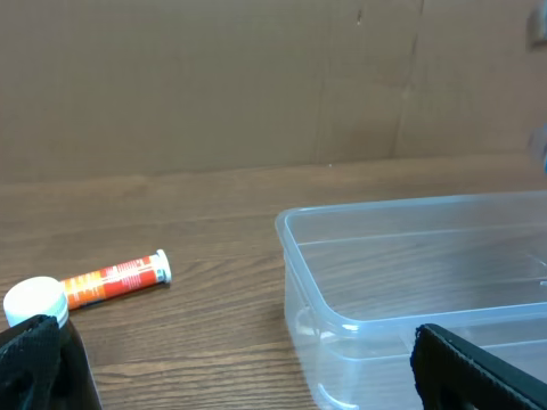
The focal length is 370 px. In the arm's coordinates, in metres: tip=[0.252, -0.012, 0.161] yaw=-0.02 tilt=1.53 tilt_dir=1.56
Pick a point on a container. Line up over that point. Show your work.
Container: pixel (463, 262)
Where the gripper would land: below the image
Gap right in the image: about 0.223 m
Gap up in the image: about 0.222 m
Image right, in the arm's axes = (cos(yaw), sin(yaw)) = (cos(-0.02), sin(-0.02)) = (1.000, -0.020)
Image up, in the arm's axes = (-sin(yaw), cos(yaw)) = (0.020, 1.000)
Move = gap right * image right + gap up * image up = 0.223 * (1.000, -0.020) + 0.222 * (0.020, 1.000) = (0.227, 0.218) m
New position = tip + move = (0.252, -0.012) + (0.227, 0.218) = (0.479, 0.206) m
Length of the move = sqrt(0.227^2 + 0.218^2) = 0.315 m
Lined up already (within 0.02 m)? 0.315 >= 0.02, so no
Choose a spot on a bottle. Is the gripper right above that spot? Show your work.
Bottle: pixel (34, 297)
Where the gripper would land: below the image
Gap right in the image: about -0.106 m
Gap up in the image: about 0.081 m
Image right, in the arm's axes = (cos(yaw), sin(yaw)) = (cos(-0.02), sin(-0.02)) = (1.000, -0.020)
Image up, in the arm's axes = (-sin(yaw), cos(yaw)) = (0.020, 1.000)
Move = gap right * image right + gap up * image up = -0.106 * (1.000, -0.020) + 0.081 * (0.020, 1.000) = (-0.104, 0.083) m
New position = tip + move = (0.252, -0.012) + (-0.104, 0.083) = (0.148, 0.071) m
Length of the move = sqrt((-0.104)^2 + 0.083^2) = 0.133 m
Lined up (within 0.02 m)? 0.133 >= 0.02, so no
